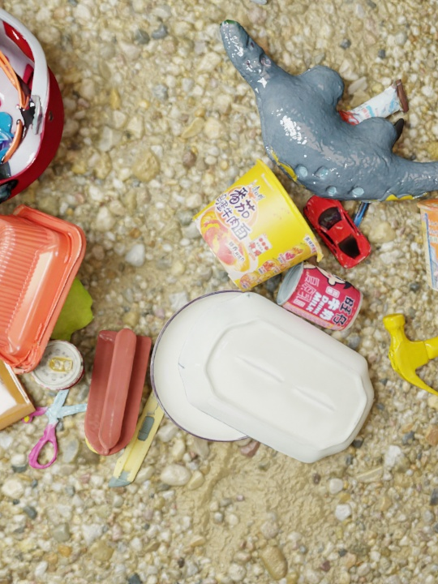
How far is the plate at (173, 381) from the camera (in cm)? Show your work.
Edges: (213, 292), (218, 441)
Actual size ≈ 18.8 cm
Apparent size = √((218 − 213)² + (441 − 292)²) = 149 px
Focal length ≈ 740 px
Depth = focal length × actual size ÷ apparent size = 740 × 18.8 ÷ 149 = 93.4 cm
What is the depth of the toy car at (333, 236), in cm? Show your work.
Edges: (311, 196), (361, 260)
Actual size ≈ 10.5 cm
Apparent size = √((361 − 311)² + (260 − 196)²) = 81 px
Depth = focal length × actual size ÷ apparent size = 740 × 10.5 ÷ 81 = 95.9 cm
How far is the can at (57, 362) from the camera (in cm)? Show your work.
Edges: (73, 344), (47, 389)
Actual size ≈ 5.8 cm
Apparent size = √((73 − 47)² + (389 − 344)²) = 52 px
Depth = focal length × actual size ÷ apparent size = 740 × 5.8 ÷ 52 = 82.5 cm
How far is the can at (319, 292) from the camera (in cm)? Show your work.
Edges: (283, 278), (357, 315)
Actual size ≈ 10.5 cm
Apparent size = √((357 − 283)² + (315 − 278)²) = 83 px
Depth = focal length × actual size ÷ apparent size = 740 × 10.5 ÷ 83 = 93.6 cm
